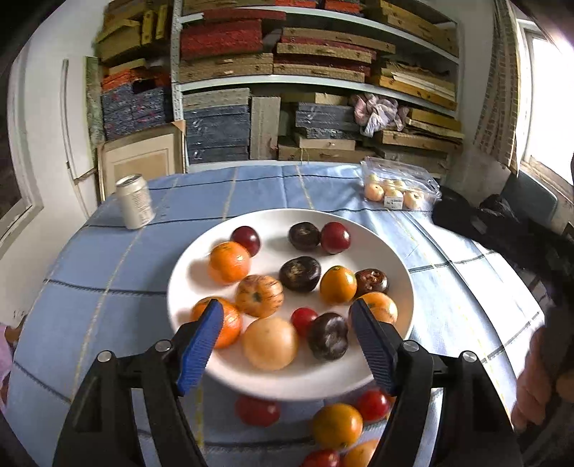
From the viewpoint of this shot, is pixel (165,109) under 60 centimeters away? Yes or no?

No

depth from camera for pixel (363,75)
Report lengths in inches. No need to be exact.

38 inches

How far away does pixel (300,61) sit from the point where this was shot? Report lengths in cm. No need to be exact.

92 centimeters

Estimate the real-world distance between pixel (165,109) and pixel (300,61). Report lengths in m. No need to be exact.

0.85 meters

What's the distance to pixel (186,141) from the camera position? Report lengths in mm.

1127 millimeters

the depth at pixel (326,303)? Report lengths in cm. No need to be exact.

22 centimeters

